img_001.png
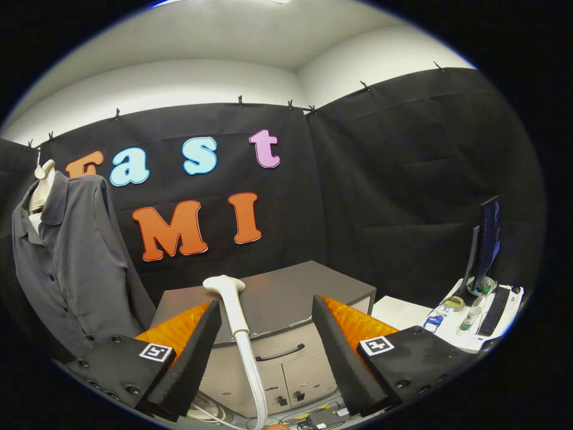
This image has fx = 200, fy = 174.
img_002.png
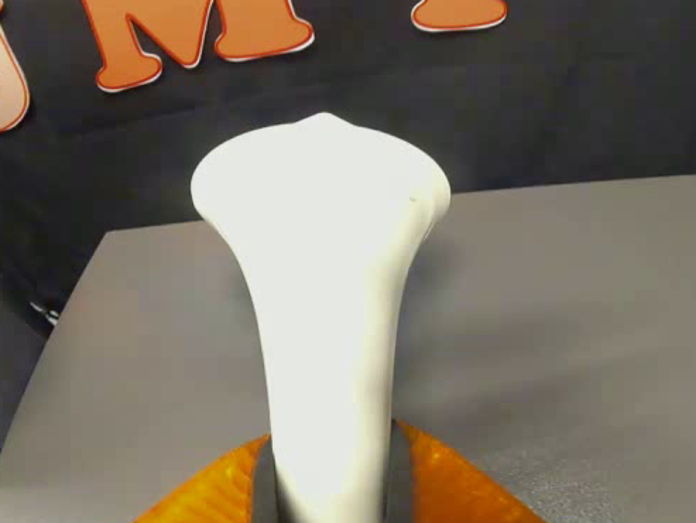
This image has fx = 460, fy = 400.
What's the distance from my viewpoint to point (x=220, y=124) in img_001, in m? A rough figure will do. Approximately 1.08 m
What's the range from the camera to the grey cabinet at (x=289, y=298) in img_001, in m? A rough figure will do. Approximately 0.43 m
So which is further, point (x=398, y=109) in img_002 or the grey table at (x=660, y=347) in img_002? Point (x=398, y=109) in img_002
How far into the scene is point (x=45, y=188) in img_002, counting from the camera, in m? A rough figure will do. Approximately 0.81 m
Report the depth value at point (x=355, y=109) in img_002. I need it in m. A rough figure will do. Approximately 0.80 m
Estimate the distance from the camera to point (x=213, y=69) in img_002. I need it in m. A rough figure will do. Approximately 0.70 m
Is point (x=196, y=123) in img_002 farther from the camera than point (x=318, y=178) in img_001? No
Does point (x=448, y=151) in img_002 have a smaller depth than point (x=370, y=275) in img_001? Yes
